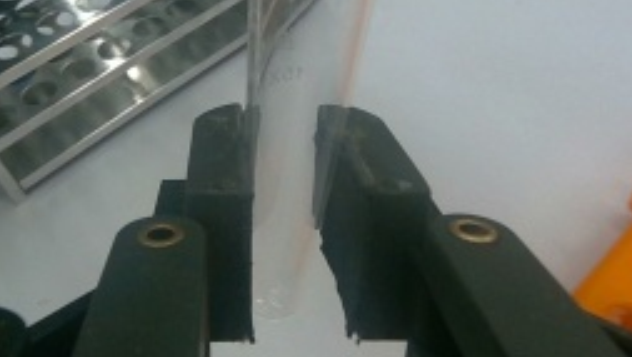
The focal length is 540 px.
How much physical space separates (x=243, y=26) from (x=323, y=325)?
19.0 cm

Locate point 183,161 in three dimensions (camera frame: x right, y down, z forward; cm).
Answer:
(-7.1, -0.9, 28.2)

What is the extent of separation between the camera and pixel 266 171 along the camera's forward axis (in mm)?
85

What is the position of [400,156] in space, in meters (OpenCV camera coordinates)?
(0.013, -0.004, 0.088)

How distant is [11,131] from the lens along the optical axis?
244 millimetres

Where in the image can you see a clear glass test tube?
(303,71)

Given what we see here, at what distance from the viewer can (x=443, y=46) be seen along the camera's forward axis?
0.329 metres

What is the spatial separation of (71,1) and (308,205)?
0.227m

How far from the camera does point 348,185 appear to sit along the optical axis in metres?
0.085

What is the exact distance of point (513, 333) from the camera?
59 millimetres

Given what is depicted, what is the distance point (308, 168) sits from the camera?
0.084 metres

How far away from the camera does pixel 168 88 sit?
30.5 cm

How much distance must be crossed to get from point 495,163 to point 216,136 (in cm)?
20.8

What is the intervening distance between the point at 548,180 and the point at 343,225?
205mm

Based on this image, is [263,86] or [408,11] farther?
[408,11]

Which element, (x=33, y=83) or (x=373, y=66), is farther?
(x=373, y=66)

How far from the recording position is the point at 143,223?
7.4cm

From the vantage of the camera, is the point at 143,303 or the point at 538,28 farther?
the point at 538,28
